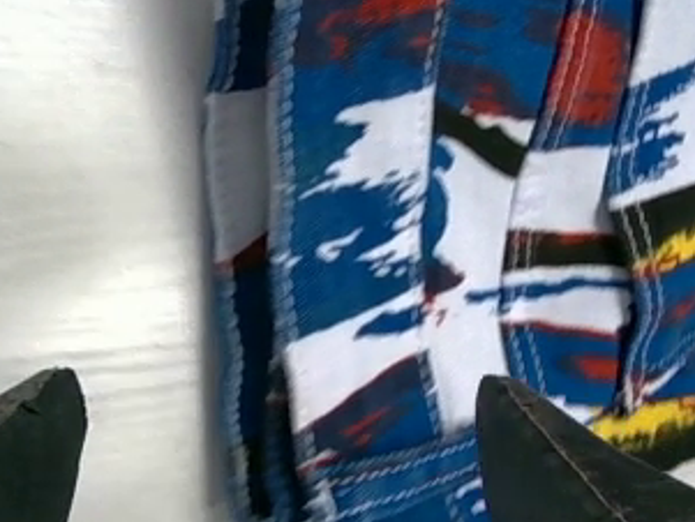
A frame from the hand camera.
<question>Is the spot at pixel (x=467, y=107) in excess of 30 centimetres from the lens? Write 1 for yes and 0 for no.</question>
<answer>0</answer>
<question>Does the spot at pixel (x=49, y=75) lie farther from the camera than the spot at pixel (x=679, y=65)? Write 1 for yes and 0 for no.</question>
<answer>0</answer>
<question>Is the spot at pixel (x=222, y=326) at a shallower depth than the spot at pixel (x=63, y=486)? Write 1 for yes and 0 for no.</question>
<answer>0</answer>
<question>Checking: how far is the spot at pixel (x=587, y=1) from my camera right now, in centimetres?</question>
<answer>Its depth is about 20.2 centimetres.</answer>
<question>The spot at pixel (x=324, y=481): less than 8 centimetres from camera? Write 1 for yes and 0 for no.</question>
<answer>0</answer>
